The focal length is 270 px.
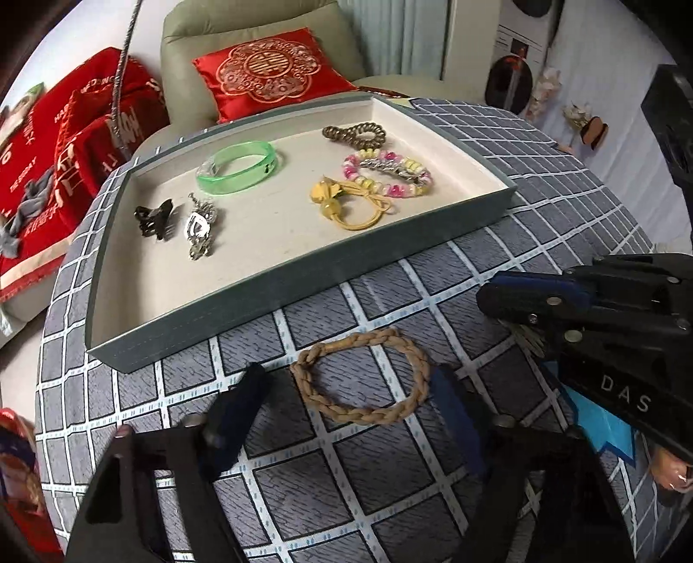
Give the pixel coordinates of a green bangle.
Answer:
[236,167]

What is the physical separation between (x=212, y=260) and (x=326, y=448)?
0.129 m

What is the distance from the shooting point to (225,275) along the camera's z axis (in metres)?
0.149

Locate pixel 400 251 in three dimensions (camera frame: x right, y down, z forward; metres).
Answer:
(0.029, -0.026, 0.151)

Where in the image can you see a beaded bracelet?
(388, 173)

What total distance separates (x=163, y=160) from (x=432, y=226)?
26.5 centimetres

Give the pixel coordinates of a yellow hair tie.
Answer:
[347, 204]

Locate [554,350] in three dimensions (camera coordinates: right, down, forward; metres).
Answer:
(0.073, 0.019, 0.073)

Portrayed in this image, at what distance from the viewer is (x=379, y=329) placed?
135mm

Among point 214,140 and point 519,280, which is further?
point 214,140

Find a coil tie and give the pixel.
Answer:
(355, 134)

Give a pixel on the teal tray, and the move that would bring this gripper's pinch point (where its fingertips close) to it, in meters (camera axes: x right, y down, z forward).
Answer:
[303,277], offset (-0.022, -0.044, -0.003)

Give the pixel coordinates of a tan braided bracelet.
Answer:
(363, 417)

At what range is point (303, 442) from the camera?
0.345ft

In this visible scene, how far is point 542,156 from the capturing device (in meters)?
0.279

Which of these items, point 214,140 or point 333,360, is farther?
point 214,140

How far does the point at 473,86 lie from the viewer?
79.7cm

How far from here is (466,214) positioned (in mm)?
152

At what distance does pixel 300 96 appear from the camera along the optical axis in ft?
1.938

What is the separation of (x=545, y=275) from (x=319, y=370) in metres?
0.124

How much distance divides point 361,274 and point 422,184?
9.7cm

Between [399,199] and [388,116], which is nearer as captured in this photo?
[399,199]

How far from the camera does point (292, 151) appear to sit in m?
0.227
